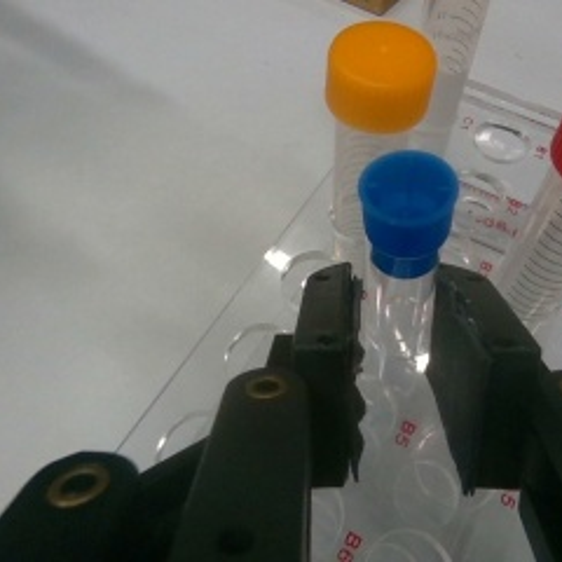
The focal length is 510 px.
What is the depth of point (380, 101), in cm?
9.3
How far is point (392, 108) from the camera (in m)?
0.094
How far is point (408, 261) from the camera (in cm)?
7.5
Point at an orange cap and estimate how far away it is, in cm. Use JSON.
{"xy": [380, 57], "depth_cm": 9.5}
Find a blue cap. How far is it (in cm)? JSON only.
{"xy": [408, 183], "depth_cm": 6.8}
